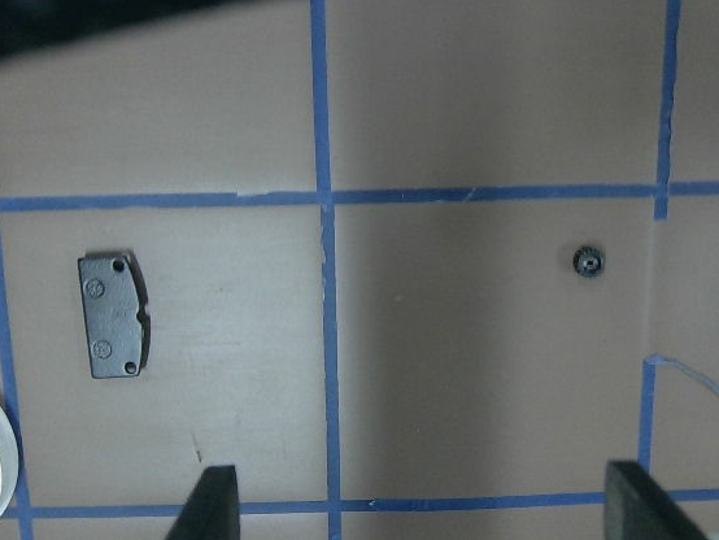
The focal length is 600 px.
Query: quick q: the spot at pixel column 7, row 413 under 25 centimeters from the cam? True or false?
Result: False
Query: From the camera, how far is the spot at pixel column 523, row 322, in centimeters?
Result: About 44.9 centimeters
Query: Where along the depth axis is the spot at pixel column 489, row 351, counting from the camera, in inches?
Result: About 17.9 inches
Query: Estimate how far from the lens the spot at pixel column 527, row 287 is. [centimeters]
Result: About 44.4 centimeters
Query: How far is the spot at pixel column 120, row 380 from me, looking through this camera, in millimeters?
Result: About 458 millimeters
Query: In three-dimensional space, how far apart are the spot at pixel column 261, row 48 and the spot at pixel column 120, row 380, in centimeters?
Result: About 26.5 centimeters
